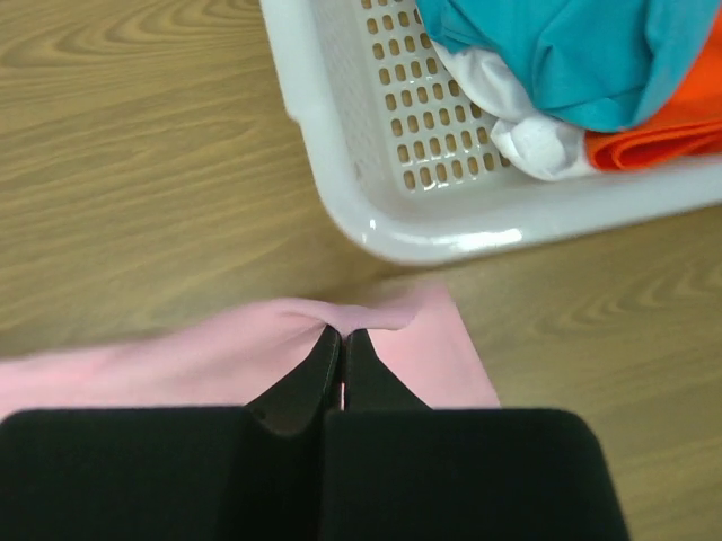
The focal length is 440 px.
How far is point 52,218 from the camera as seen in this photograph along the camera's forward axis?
0.26 meters

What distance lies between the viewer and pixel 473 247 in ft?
0.51

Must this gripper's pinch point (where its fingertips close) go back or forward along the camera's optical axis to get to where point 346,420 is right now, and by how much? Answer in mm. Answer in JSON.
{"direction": "back", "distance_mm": 115}

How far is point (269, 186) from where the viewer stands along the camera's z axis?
0.852 ft

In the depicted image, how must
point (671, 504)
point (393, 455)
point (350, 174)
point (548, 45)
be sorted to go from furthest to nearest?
point (671, 504), point (548, 45), point (350, 174), point (393, 455)

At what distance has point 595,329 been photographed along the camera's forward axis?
259 millimetres

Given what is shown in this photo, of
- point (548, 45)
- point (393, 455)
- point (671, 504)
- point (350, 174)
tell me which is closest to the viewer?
point (393, 455)

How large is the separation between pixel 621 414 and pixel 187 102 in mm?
315

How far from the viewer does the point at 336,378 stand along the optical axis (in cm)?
10.2

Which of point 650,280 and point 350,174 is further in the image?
point 650,280

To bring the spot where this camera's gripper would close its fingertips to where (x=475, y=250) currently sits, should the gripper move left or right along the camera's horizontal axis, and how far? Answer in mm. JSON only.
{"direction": "right", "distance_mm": 45}

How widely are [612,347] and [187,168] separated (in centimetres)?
27.1

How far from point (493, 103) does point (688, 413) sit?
213 millimetres

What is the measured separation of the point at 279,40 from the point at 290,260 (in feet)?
0.42

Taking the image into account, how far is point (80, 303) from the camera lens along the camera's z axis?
0.25 metres

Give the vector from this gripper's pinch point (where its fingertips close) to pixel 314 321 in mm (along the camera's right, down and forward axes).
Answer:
(-23, 9, 106)

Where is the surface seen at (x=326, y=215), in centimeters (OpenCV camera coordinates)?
(-2.2, -3.3, 26.0)

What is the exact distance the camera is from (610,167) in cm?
20.6

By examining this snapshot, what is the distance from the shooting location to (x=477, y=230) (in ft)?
0.52

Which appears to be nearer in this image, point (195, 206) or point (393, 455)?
point (393, 455)

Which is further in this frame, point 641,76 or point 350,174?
point 641,76

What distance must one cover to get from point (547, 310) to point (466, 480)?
0.819 feet

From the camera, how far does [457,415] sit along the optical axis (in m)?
0.03

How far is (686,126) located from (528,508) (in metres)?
0.22

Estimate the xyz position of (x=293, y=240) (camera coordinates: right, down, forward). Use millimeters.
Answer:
(-41, -19, 258)

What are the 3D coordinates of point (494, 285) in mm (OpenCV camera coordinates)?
(76, 8, 259)

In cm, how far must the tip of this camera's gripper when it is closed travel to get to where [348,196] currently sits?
4.7
